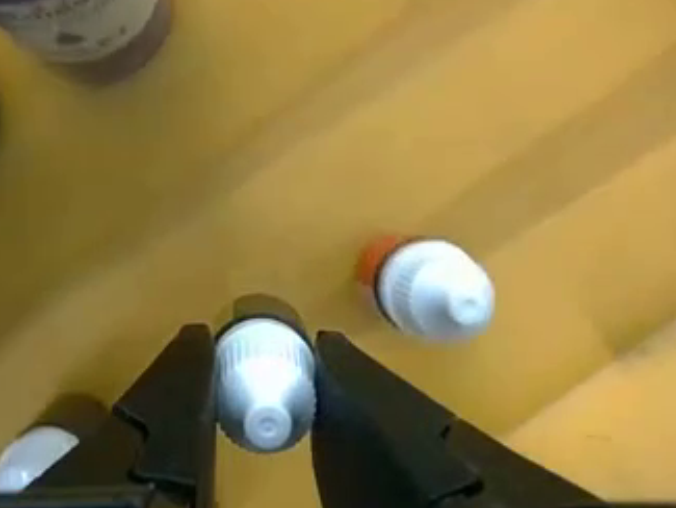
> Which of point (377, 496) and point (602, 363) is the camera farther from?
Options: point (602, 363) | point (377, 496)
point (602, 363)
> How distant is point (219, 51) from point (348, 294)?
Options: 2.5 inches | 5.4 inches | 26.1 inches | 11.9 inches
2.5 inches
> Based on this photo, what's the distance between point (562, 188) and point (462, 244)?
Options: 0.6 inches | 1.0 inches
1.0 inches
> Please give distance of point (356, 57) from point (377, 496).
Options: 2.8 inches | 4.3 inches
4.3 inches
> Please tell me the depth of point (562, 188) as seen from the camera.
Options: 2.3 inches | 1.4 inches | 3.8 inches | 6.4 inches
6.4 inches
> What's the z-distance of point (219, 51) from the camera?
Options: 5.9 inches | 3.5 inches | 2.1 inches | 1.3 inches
5.9 inches
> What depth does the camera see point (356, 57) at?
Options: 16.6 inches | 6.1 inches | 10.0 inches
6.1 inches
